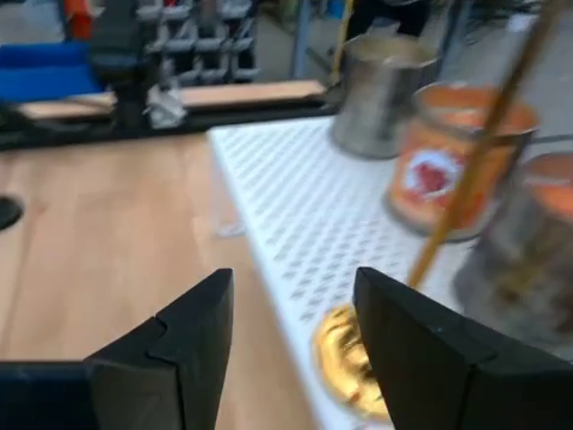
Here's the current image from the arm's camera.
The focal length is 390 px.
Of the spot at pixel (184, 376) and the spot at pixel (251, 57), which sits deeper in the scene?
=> spot at pixel (251, 57)
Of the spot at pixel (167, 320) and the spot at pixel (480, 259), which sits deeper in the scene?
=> spot at pixel (480, 259)
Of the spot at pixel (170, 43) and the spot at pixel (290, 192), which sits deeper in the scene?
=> spot at pixel (170, 43)
